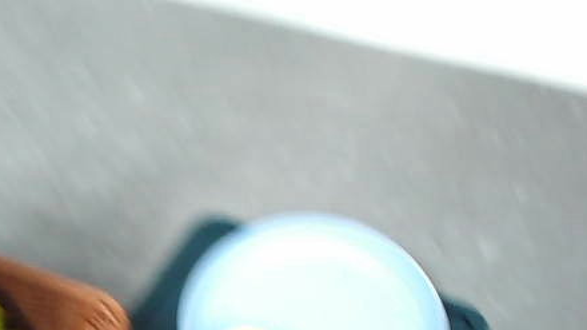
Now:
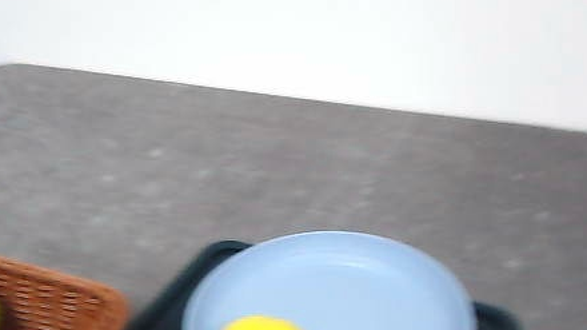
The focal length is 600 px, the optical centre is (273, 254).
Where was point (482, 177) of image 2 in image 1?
[467, 142]
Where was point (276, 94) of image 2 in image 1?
[262, 16]
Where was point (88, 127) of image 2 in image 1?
[62, 54]
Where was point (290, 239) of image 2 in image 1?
[279, 228]
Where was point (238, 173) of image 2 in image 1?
[223, 126]
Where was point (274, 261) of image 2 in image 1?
[263, 250]
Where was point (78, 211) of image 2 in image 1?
[62, 170]
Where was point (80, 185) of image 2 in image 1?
[61, 134]
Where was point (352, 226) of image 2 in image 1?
[338, 200]
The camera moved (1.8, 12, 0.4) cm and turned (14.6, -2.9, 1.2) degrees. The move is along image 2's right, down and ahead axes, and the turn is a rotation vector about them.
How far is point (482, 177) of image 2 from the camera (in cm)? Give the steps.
Same point in image 1: (467, 142)
Lens distortion: small
Without the rotation = (467, 142) rotated by (-14.6, 2.9, -1.2) degrees = (497, 291)
Parallax in y = 291 − 177 = 114 px
Pixels from centre = 291 − 254 = 37 px
Depth = (focal length × move down − pixels from centre × move ahead) ÷ parallax = (600 × 12 − 37 × 0.4) ÷ 114 = (7200 − 14.8) ÷ 114 = 7185.2 ÷ 114 = 63.0 cm
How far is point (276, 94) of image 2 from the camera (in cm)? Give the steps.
Same point in image 1: (262, 16)
Lens distortion: small
Without the rotation = (262, 16) rotated by (-14.6, 2.9, -1.2) degrees = (289, 180)
Parallax in y = 180 − 94 = 86 px
Pixels from centre = 180 − 254 = -74 px
Depth = (focal length × move down − pixels from centre × move ahead) ÷ parallax = (600 × 12 − (-74) × 0.4) ÷ 86 = (7200 − (-29.6)) ÷ 86 = 7229.6 ÷ 86 = 84.1 cm
